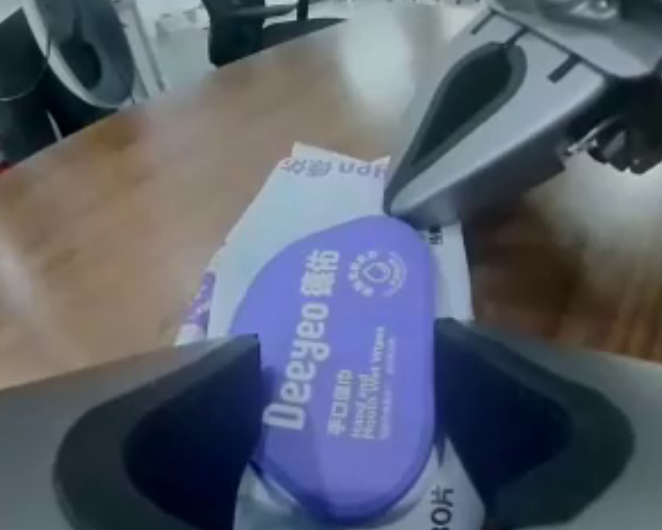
If you stretched a string from the surface at (279, 371) straight to the surface at (455, 158), how long would it be?
A. 21.3 centimeters
B. 10.6 centimeters
B. 10.6 centimeters

The surface at (110, 247) or the surface at (507, 346): which one is farther away from the camera?
A. the surface at (110, 247)
B. the surface at (507, 346)
A. the surface at (110, 247)

In three-dimensional space, how far apart are the surface at (530, 234) and the surface at (112, 295)?
A. 38.3 centimeters
B. 23.6 centimeters
C. 62.2 centimeters
D. 14.5 centimeters
B. 23.6 centimeters

Camera-to-surface at (530, 234) range?
A. 9.7 centimeters
B. 62.9 centimeters
C. 18.0 centimeters
D. 33.7 centimeters
C. 18.0 centimeters

Camera distance of the surface at (455, 158)?
A. 8.4 centimeters
B. 13.2 centimeters
B. 13.2 centimeters

Let me know the depth of the surface at (112, 295).
A. 27.7 centimeters
B. 18.0 centimeters
C. 11.8 centimeters
B. 18.0 centimeters

From the camera's point of view, how much farther is the surface at (90, 268) than the surface at (279, 371)?
A. 7.0 centimeters
B. 65.1 centimeters
C. 30.9 centimeters
D. 14.7 centimeters
A. 7.0 centimeters

Can you measure the surface at (90, 268) to the surface at (110, 247)?
1.8 centimeters.

